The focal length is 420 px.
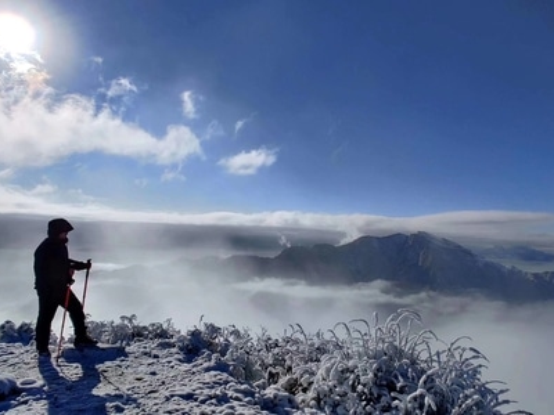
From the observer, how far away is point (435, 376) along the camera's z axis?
5592 millimetres

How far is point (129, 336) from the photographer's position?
9605 mm

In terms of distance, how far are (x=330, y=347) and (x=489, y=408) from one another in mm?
2578

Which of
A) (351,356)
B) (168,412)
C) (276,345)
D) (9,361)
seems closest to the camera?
(168,412)

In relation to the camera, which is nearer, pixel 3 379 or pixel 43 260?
pixel 3 379

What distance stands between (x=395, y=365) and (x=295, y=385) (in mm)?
1704

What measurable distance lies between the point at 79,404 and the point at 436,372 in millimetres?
4695

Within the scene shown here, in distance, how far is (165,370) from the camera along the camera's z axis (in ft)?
22.3

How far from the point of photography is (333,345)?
695cm

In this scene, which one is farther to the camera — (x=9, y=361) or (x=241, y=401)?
(x=9, y=361)

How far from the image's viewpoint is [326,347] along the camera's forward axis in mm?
7655

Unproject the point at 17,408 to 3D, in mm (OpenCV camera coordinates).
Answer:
(-3181, 2495, 5247)

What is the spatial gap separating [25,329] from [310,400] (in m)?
7.86

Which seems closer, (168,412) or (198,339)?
(168,412)

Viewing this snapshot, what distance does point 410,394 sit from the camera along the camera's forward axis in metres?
5.04

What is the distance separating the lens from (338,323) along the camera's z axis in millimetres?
6929

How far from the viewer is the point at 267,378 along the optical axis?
7.35m

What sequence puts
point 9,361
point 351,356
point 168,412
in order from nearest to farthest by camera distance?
point 168,412 → point 351,356 → point 9,361

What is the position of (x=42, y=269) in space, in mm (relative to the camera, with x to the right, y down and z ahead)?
(-4456, 1200, 8124)

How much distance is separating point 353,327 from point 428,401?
191 centimetres

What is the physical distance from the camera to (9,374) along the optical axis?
6.52 meters

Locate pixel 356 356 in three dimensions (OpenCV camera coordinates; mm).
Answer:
(1198, 2235, 6164)

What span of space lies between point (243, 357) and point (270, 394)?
2103mm
